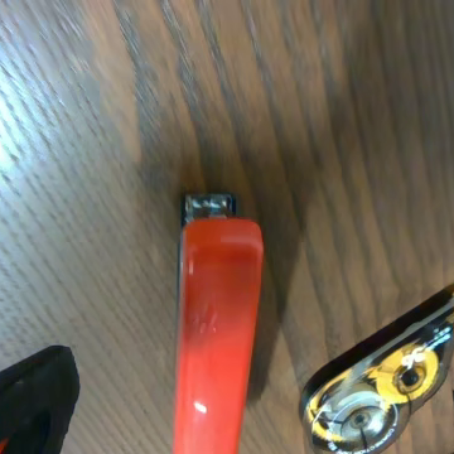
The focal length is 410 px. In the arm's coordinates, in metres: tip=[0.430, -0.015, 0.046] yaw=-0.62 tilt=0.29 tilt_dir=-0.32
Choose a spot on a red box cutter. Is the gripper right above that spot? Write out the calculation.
Red box cutter: at (223, 245)
Spot straight below the gripper: (243, 331)
Gap right in the picture: about -0.004 m
Gap up in the picture: about 0.027 m
Picture right, in the arm's axes = (cos(yaw), sin(yaw)) = (cos(-0.62), sin(-0.62)) = (0.814, -0.581)
Picture up, in the arm's axes = (-sin(yaw), cos(yaw)) = (0.581, 0.814)
Move = gap right * picture right + gap up * picture up = -0.004 * (0.814, -0.581) + 0.027 * (0.581, 0.814) = (0.012, 0.024) m
Goal = tip + move = (0.430, -0.015) + (0.012, 0.024) = (0.442, 0.009) m
Length of the move = sqrt(0.012^2 + 0.024^2) = 0.027 m
Lined up (within 0.02 m)? 0.027 >= 0.02, so no
